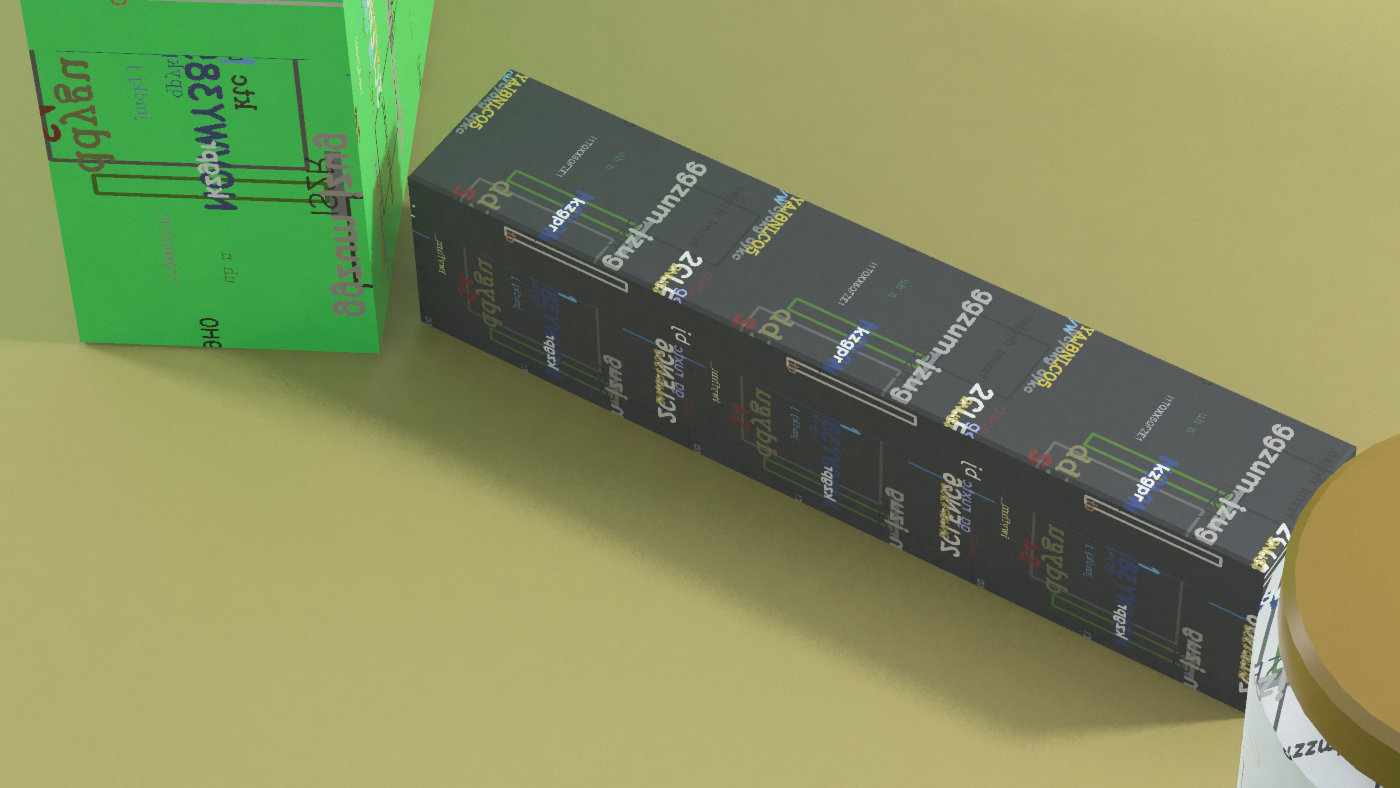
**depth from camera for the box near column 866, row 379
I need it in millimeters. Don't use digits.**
Nine hundred one millimetres.

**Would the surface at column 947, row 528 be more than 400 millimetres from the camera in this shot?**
Yes.

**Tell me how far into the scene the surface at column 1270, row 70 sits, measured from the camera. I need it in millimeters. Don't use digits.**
One thousand nineteen millimetres.

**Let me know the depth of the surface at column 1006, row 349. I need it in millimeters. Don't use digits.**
Nine hundred six millimetres.

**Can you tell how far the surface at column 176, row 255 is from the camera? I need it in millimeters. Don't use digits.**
Nine hundred forty-nine millimetres.

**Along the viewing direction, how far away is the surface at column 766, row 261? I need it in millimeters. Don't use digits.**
Nine hundred twenty-two millimetres.

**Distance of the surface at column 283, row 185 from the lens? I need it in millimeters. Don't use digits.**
Nine hundred thirty-one millimetres.

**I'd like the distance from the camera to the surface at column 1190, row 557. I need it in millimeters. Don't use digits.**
Eight hundred seventy-eight millimetres.

